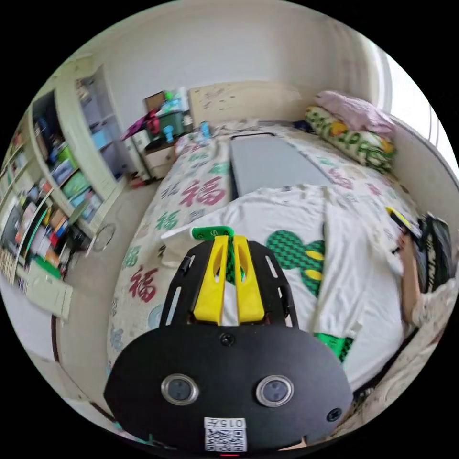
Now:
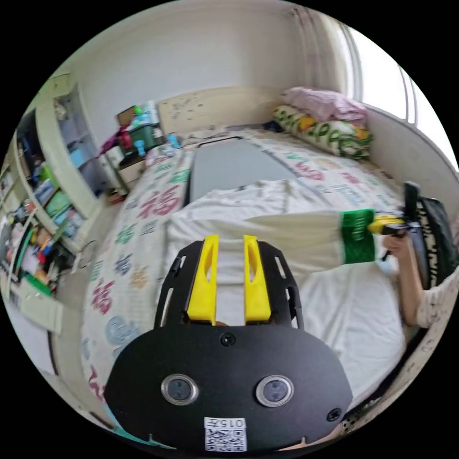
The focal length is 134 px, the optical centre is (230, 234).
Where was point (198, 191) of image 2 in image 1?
[244, 185]
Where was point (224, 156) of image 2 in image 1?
[262, 153]
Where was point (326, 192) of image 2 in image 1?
[354, 202]
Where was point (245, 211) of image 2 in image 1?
[292, 211]
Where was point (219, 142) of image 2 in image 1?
[253, 137]
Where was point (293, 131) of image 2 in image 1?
[323, 134]
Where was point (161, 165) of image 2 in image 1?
[195, 153]
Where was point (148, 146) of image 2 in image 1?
[177, 132]
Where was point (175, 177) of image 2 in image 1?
[215, 168]
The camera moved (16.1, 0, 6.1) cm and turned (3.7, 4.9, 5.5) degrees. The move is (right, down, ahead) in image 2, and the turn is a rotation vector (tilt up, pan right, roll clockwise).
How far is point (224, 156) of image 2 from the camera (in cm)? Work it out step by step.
Same point in image 1: (262, 153)
Lens distortion: too large to triangulate
Depth by eye ≈ 95.4 cm
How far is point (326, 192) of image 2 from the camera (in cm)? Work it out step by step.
Same point in image 1: (354, 202)
Lens distortion: too large to triangulate
Depth by eye ≈ 57.4 cm
